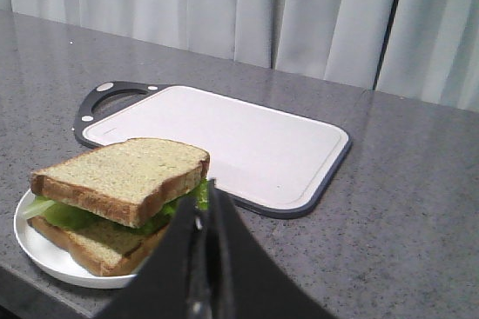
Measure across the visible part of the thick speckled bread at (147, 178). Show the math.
Actual span ≈ 13.3 cm
Edge pixels: (65, 202), (208, 161)
Apparent span = √((208 - 65)² + (202 - 161)²) = 149 px
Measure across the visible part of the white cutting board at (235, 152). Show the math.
Actual span ≈ 31.0 cm
Edge pixels: (105, 117), (329, 177)
Apparent span = √((329 - 105)² + (177 - 117)²) = 232 px
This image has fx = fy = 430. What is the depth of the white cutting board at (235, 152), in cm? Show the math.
Distance from the camera = focal length · actual span / apparent span = 430 · 31.0 / 232 = 57.5 cm
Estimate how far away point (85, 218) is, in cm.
37.6
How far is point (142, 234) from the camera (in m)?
0.362
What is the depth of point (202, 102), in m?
0.674
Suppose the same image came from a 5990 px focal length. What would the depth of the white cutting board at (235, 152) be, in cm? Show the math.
Distance from the camera = focal length · actual span / apparent span = 5990 · 31.0 / 232 = 800.4 cm
